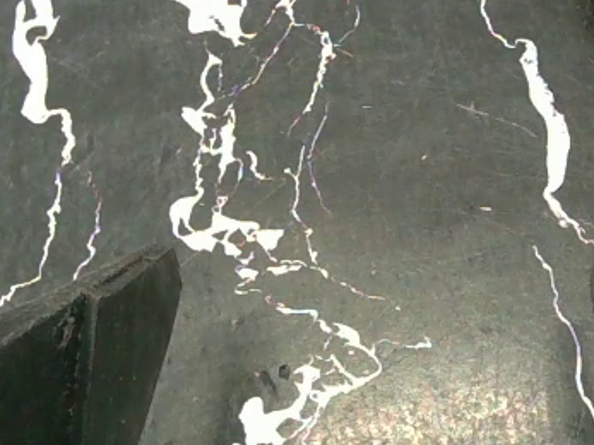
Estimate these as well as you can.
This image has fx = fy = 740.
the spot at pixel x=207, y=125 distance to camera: 21.3 cm
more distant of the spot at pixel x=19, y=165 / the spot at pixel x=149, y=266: the spot at pixel x=19, y=165
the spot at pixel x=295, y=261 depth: 19.3 cm
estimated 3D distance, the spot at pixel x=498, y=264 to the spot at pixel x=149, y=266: 8.8 cm
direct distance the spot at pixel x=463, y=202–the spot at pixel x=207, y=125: 7.5 cm
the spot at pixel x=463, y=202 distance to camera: 19.1 cm
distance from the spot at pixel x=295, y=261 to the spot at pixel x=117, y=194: 5.3 cm
